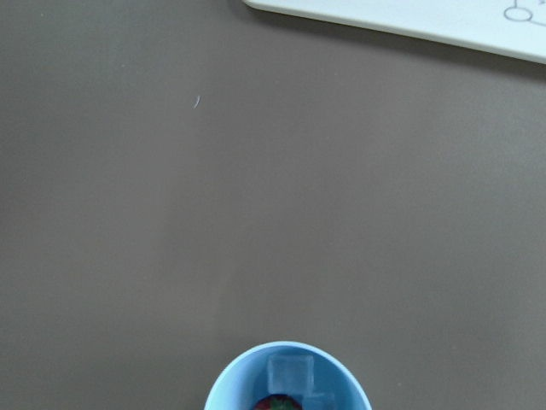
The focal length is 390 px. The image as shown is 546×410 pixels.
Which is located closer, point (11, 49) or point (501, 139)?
point (501, 139)

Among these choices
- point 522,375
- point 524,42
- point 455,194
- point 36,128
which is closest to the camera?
point 522,375

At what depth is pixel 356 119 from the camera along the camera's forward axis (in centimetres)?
29.7

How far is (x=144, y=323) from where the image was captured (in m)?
0.278

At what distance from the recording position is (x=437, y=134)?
0.931 feet

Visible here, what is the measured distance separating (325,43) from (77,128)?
0.220 metres

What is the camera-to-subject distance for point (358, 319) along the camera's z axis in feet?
0.841

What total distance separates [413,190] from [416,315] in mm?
84

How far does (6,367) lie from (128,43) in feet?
0.915

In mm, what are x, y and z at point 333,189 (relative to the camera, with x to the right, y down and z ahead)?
(43, -10, 284)

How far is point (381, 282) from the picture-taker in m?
0.261

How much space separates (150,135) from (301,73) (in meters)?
0.132

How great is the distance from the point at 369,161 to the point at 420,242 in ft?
0.220

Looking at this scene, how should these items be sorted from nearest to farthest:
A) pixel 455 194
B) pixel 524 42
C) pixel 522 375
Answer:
1. pixel 522 375
2. pixel 455 194
3. pixel 524 42

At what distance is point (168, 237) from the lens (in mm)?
294

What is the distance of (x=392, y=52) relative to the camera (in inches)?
12.11

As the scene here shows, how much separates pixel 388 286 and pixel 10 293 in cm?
28.0

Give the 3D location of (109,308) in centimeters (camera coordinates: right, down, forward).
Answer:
(-11.9, 7.6, 28.4)

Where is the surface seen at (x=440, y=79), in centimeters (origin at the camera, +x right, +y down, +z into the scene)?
(12.5, -9.3, 29.5)

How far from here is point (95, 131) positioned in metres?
0.332

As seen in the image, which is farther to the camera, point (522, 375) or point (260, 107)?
point (260, 107)

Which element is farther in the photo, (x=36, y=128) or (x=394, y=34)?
(x=36, y=128)

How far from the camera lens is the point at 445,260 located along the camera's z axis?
10.17 inches
